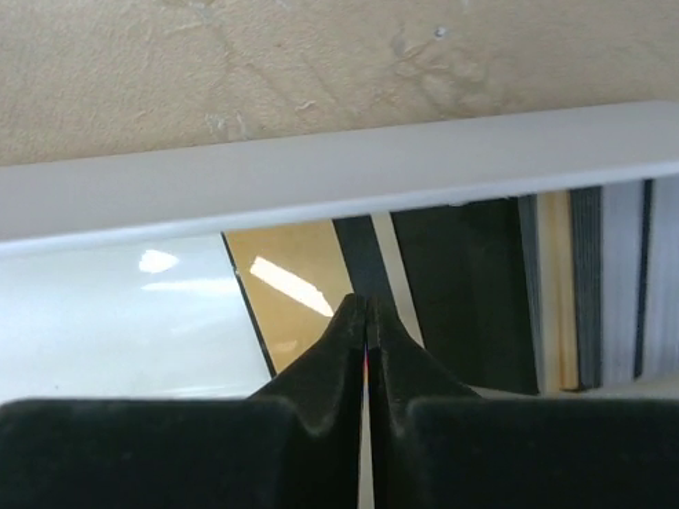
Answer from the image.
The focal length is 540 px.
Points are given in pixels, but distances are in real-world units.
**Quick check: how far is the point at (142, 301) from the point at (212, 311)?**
They're about 1 in apart.

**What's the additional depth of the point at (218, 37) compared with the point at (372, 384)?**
Around 3 in, I think.

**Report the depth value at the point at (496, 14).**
Somewhere near 7 in.

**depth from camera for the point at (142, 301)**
The depth is 8 in.

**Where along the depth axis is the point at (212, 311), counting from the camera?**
8 in or so.

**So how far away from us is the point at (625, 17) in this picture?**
It's about 7 in away.

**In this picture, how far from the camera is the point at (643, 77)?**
Estimated at 7 in.

